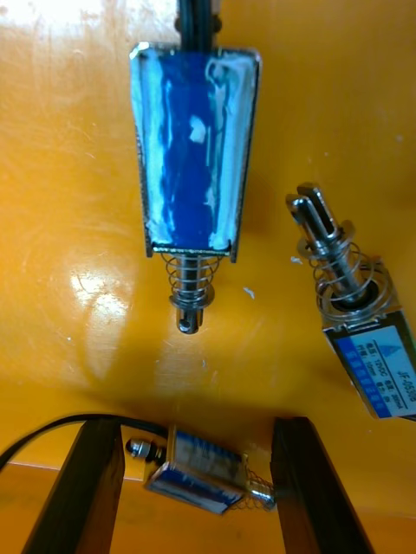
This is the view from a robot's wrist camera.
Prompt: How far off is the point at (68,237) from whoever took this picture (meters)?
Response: Roughly 0.072 meters from the viewpoint.

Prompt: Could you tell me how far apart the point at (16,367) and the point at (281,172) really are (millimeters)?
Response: Roughly 90 millimeters.

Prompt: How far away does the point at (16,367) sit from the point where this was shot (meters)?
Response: About 0.098 meters.

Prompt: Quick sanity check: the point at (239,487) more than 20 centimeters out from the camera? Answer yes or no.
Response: no

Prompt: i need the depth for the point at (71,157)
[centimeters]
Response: It's about 6.3 centimeters away.

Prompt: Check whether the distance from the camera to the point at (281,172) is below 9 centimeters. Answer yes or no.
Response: yes

